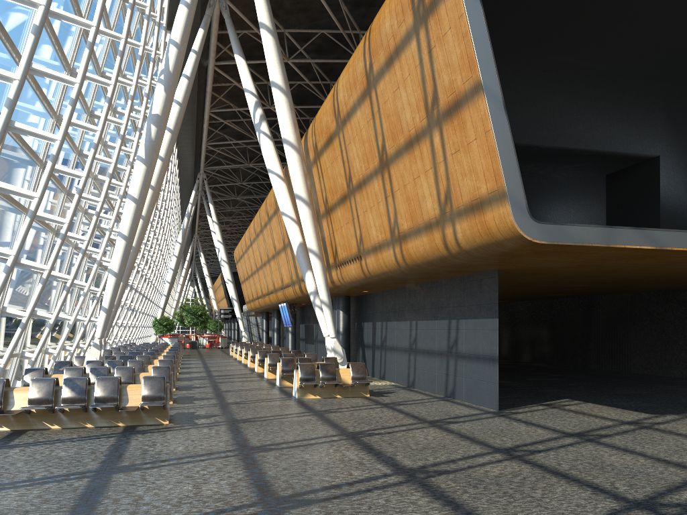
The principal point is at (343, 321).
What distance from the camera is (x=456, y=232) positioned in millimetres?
10444

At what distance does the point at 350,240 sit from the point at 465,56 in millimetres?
8077

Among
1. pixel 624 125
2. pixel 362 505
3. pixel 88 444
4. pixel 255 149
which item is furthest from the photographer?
pixel 255 149

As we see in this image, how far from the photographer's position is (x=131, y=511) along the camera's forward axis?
5.73 metres

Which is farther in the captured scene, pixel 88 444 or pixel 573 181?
pixel 573 181

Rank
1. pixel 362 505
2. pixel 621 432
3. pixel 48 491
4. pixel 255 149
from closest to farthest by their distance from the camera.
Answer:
pixel 362 505, pixel 48 491, pixel 621 432, pixel 255 149

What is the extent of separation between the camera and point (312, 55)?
112 ft

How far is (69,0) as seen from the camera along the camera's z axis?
1222 centimetres

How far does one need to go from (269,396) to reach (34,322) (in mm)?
6947

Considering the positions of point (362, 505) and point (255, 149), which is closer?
point (362, 505)

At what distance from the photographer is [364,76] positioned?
12.7 metres

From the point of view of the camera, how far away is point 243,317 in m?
63.1

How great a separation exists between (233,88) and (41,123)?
27.2m

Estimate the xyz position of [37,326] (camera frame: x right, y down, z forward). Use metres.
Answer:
(-8.67, 0.15, 16.78)

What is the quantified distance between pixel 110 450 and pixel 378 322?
13047 mm

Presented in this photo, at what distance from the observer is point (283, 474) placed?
23.5 ft

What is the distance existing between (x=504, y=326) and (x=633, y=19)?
21.3 metres

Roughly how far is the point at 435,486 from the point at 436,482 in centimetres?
17

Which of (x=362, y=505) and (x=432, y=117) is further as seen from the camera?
(x=432, y=117)

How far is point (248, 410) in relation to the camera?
12782mm

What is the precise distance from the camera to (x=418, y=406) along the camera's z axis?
1333 centimetres

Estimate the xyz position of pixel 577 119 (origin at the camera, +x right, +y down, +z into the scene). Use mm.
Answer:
(6255, -5424, 15824)

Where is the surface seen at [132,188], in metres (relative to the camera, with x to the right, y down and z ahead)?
(-6.14, -3.89, 17.22)
